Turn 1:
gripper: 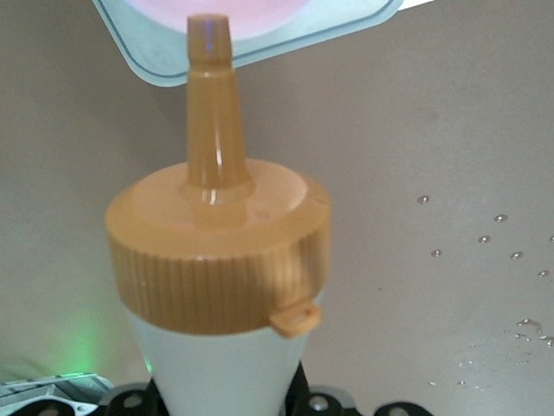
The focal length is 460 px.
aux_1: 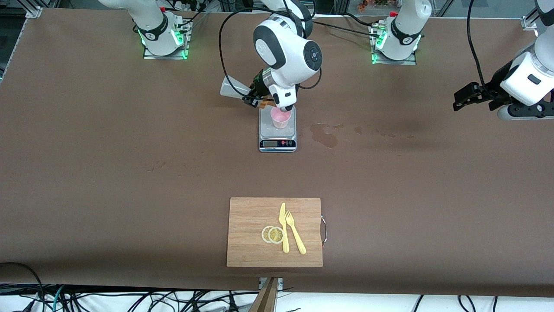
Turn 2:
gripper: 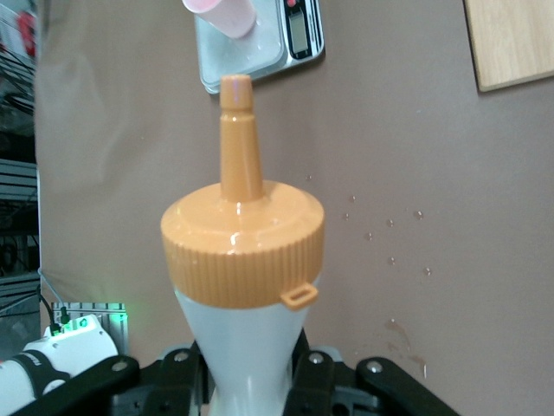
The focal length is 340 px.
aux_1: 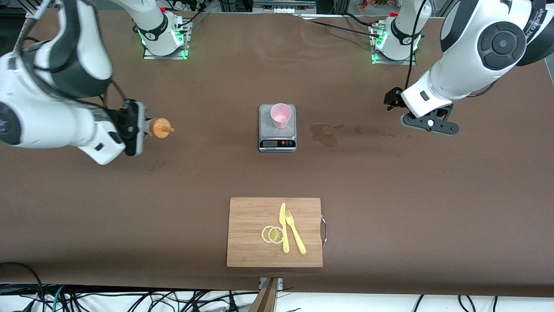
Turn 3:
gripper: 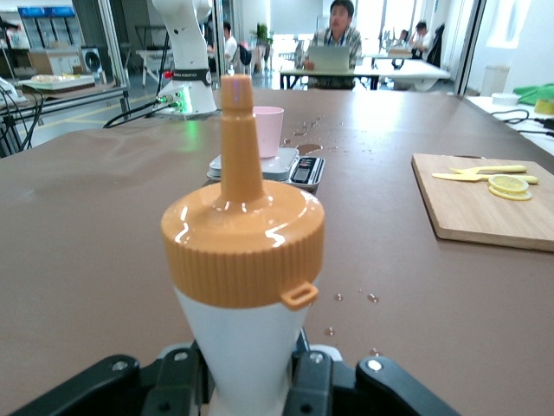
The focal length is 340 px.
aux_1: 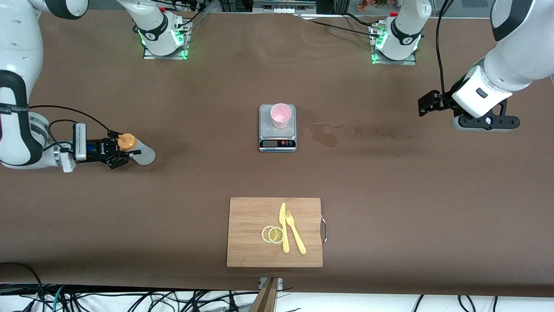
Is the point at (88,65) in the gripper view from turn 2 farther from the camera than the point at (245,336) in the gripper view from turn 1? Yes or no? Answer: yes
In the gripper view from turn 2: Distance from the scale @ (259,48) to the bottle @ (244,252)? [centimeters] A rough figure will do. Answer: 47 cm
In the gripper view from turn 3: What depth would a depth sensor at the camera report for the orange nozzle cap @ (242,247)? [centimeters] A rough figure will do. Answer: 9 cm
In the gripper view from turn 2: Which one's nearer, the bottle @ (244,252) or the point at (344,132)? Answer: the bottle @ (244,252)
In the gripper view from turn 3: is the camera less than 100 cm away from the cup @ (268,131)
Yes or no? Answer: yes
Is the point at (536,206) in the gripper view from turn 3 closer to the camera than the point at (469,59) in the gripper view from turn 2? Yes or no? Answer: no
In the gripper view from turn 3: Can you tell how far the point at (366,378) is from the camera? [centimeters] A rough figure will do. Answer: 11 cm
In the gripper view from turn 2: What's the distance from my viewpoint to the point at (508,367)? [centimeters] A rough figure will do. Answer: 37 cm
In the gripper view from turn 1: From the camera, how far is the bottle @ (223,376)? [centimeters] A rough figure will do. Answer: 10 cm
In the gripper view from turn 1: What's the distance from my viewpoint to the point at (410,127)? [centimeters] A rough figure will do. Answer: 31 cm
